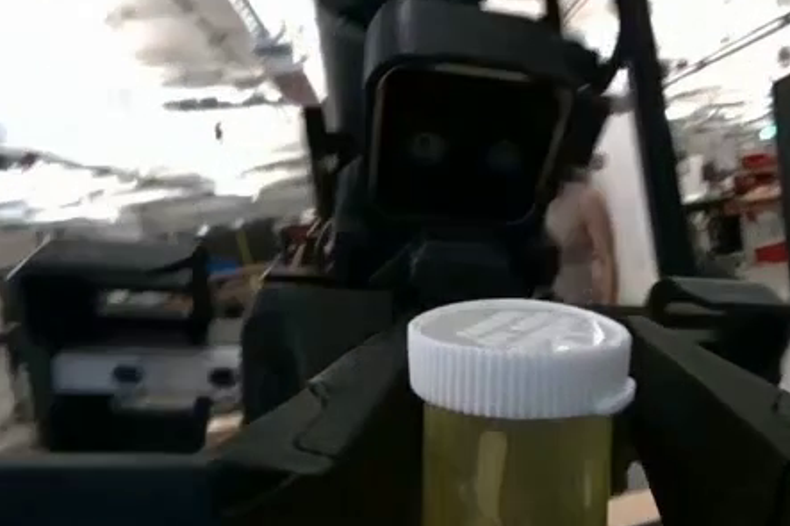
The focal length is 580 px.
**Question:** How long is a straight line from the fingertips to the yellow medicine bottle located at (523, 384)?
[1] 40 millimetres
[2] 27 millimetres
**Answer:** [1] 40 millimetres

